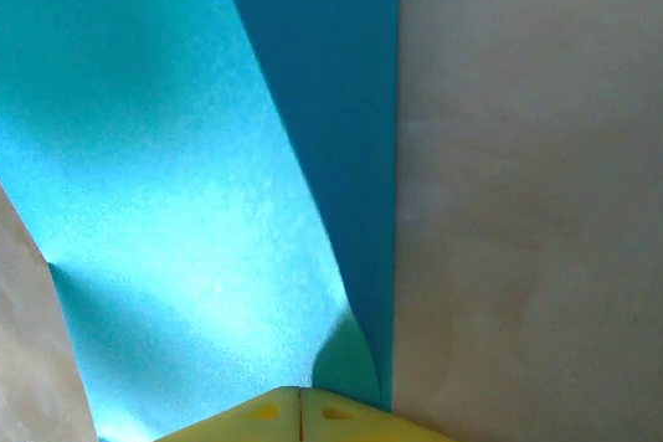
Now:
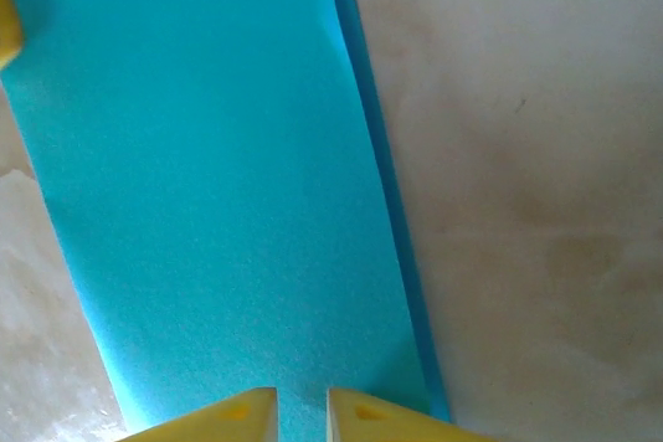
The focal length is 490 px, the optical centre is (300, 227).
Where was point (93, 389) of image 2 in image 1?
out of view
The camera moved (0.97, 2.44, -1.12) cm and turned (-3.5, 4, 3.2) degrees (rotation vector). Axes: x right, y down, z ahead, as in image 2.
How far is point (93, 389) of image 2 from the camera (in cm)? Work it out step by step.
Match in image 1: out of view, so can't triangulate
Estimated depth ≈ 16.9 cm
